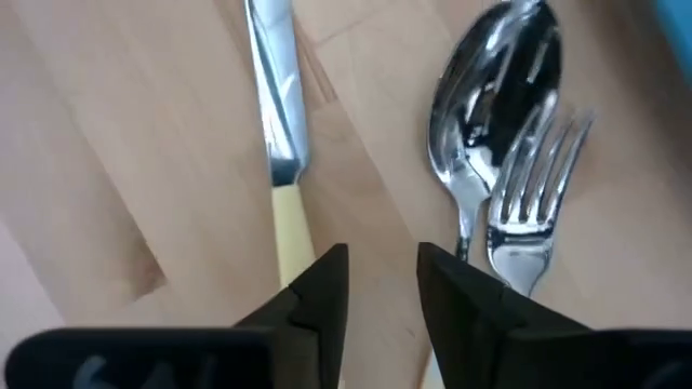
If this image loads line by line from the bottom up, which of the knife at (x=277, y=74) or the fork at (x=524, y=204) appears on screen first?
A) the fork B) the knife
A
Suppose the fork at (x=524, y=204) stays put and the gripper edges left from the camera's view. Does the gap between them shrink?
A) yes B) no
B
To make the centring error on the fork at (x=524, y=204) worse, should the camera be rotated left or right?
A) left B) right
A
